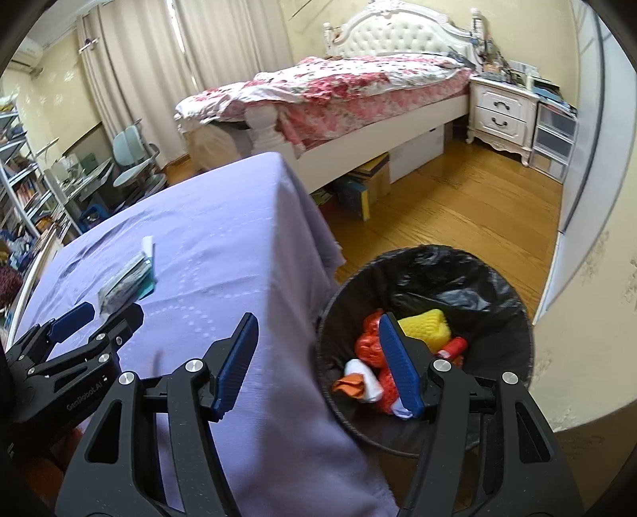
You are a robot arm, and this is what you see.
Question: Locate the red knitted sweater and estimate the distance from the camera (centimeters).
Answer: no red knitted sweater in this image

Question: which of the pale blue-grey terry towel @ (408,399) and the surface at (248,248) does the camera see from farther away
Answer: pale blue-grey terry towel not visible

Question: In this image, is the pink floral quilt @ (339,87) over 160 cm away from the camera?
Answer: no

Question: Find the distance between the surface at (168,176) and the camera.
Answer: 223.1 cm

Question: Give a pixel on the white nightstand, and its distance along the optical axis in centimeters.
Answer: (501,111), 109.8 cm

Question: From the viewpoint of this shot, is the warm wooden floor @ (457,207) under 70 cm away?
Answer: no

